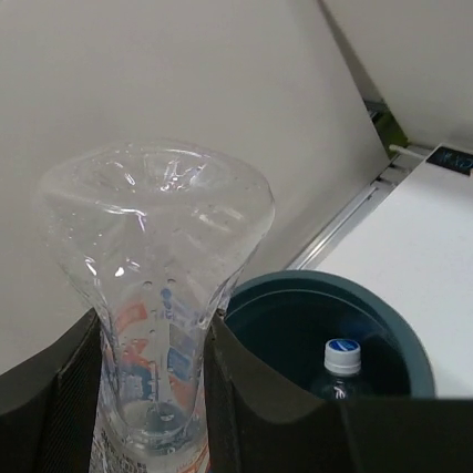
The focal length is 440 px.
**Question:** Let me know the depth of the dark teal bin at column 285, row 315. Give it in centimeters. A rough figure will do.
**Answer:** 40

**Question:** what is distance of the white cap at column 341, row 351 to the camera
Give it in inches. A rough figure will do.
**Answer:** 15

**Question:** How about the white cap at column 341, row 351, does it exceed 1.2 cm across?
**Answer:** yes

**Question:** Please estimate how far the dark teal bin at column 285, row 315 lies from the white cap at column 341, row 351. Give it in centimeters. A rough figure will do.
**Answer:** 6

